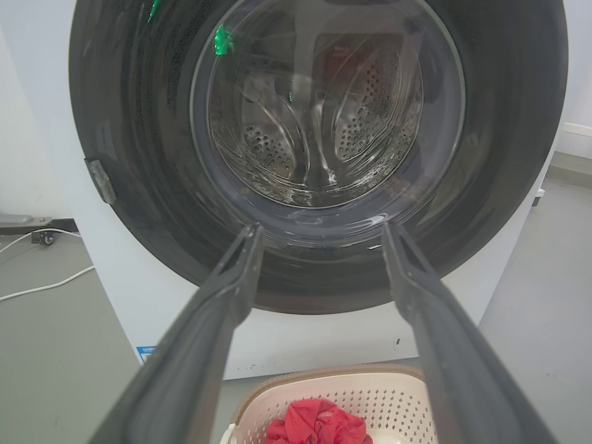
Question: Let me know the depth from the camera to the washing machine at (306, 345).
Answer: ~53.1 cm.

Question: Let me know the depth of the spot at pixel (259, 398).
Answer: ~43.2 cm.

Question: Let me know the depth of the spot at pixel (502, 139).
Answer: ~31.3 cm.

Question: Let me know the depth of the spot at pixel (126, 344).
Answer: ~69.1 cm.

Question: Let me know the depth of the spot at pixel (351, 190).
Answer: ~43.6 cm.

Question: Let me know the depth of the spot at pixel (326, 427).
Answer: ~44.6 cm.

